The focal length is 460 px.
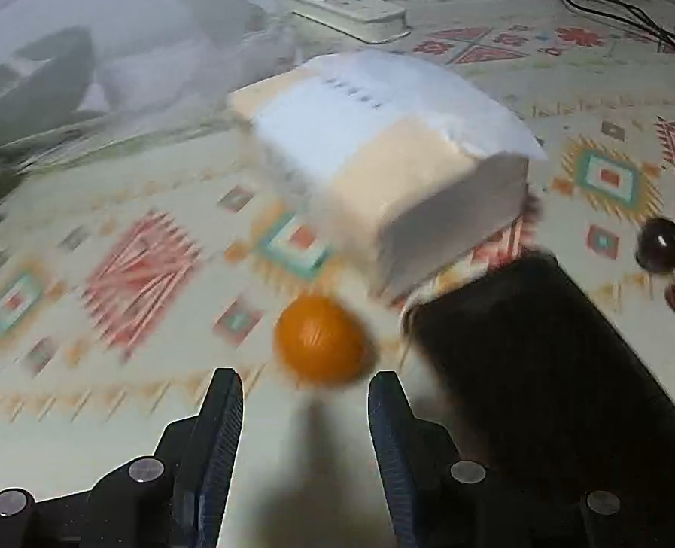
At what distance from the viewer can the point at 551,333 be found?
0.538 feet

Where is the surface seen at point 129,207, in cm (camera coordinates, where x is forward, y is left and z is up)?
(27.3, 13.3, 4.3)

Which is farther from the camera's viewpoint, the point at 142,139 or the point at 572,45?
the point at 572,45

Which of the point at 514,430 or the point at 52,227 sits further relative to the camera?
the point at 52,227

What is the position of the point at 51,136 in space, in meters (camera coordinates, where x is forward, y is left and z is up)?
(0.312, 0.231, 0.112)

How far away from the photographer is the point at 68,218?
27.8cm

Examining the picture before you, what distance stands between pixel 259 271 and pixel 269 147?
60 millimetres

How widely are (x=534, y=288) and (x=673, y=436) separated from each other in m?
0.084

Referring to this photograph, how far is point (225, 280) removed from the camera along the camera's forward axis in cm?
22.2

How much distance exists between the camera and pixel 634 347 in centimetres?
16.6

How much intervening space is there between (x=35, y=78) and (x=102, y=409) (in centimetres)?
28.4

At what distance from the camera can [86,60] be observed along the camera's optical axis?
30.3cm

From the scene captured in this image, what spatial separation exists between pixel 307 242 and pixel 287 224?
1.8 cm

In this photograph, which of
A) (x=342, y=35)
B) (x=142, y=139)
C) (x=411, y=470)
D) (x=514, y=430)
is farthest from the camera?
(x=342, y=35)

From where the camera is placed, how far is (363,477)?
152 mm

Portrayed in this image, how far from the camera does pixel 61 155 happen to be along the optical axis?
318mm

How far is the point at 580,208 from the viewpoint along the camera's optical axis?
0.724 feet

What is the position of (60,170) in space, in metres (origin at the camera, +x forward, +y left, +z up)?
(0.324, 0.227, 0.085)

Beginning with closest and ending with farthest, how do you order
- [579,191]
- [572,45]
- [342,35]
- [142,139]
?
[579,191], [142,139], [572,45], [342,35]

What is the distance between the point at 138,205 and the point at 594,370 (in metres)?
0.266

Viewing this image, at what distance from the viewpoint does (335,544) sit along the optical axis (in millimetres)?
137

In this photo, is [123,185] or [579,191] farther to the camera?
[123,185]
